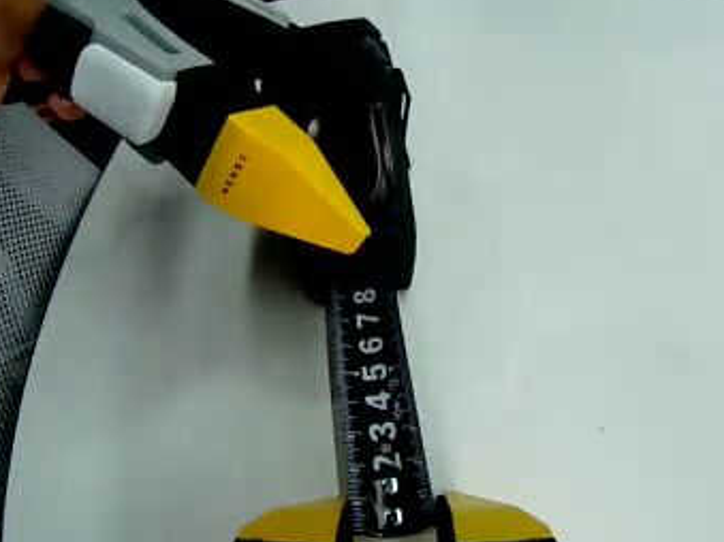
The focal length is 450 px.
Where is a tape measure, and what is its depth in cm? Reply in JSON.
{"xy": [381, 459], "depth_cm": 12.0}
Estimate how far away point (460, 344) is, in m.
0.16
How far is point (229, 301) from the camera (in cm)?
17.9
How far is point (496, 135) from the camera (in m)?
0.23
